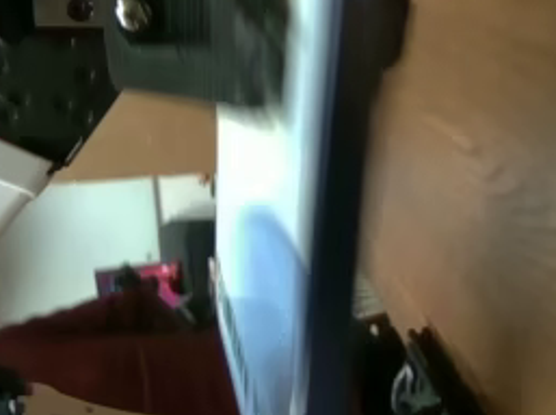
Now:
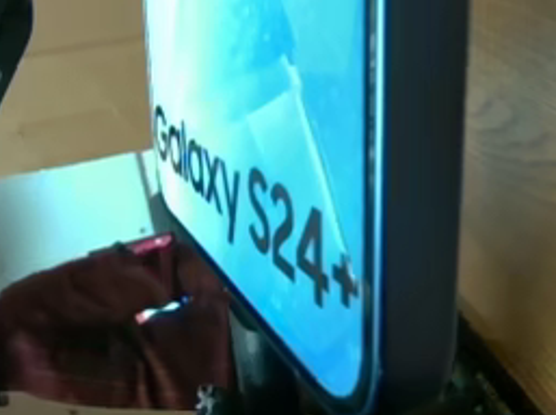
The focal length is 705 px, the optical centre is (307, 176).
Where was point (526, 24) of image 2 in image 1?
[541, 105]
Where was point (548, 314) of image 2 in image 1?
[534, 372]
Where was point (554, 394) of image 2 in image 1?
out of view
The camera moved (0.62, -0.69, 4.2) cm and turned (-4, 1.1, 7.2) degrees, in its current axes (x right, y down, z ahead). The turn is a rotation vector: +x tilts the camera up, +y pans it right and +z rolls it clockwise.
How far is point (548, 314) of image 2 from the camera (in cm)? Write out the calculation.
Match in image 1: (534, 372)
Lens distortion: small
Corrected for the turn = (534, 372) rotated by (4, -1.1, -7.2) degrees = (535, 291)
Parallax in y = 291 - 314 = -23 px
Pixels from centre = 291 - 176 = 115 px
Depth = (focal length * move down - pixels from centre * move ahead) / parallax = (705 * (-0.69) - 115 * 4.2) / (-23) = (-486.45 - 483) / (-23) = -969.45 / (-23) = 42.1 cm
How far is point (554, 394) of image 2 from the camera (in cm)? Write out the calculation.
Match in image 1: out of view, so can't triangulate
Depth by eye ~ 44.6 cm
